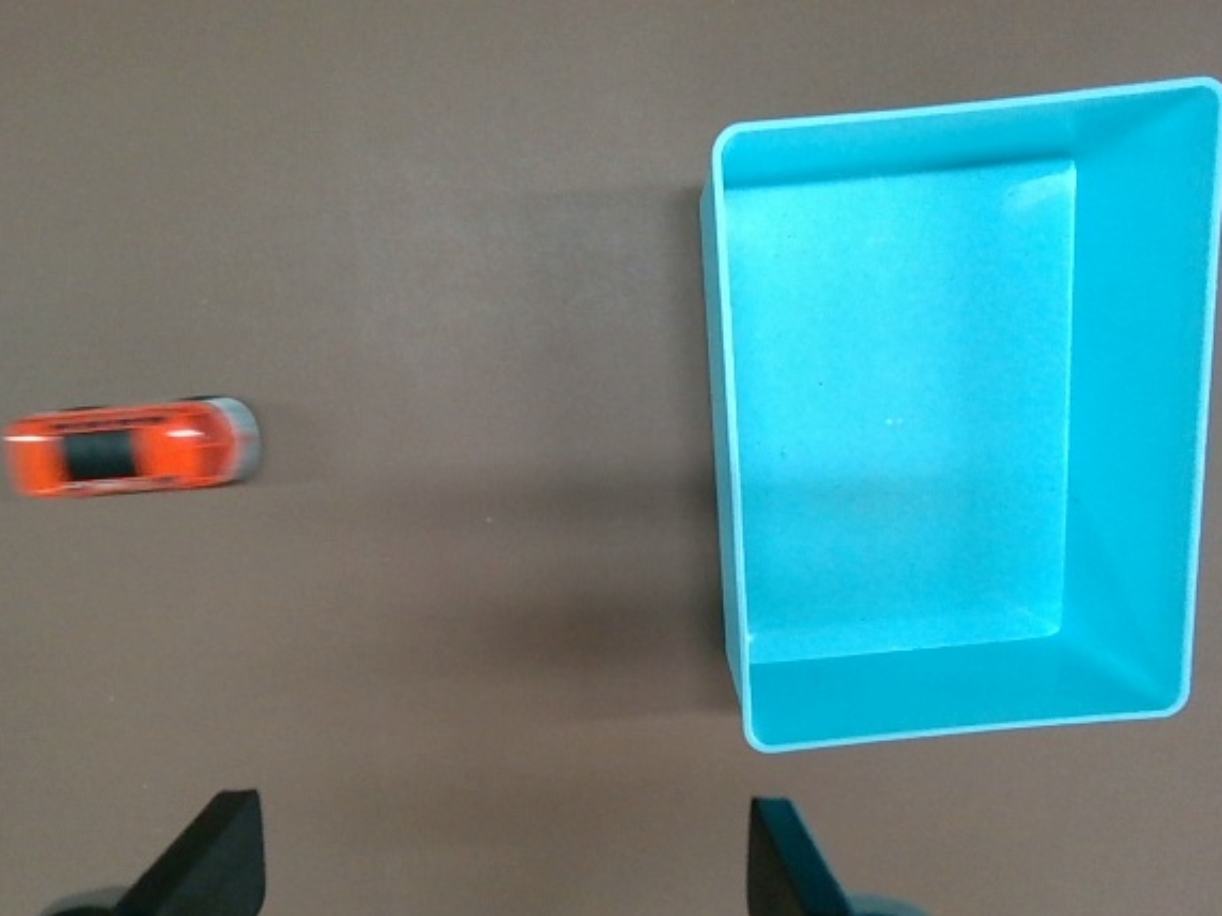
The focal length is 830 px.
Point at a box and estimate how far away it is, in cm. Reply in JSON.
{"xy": [959, 298], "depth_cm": 49.5}
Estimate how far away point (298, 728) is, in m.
0.547
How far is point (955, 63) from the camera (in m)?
0.469
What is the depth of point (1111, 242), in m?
0.460
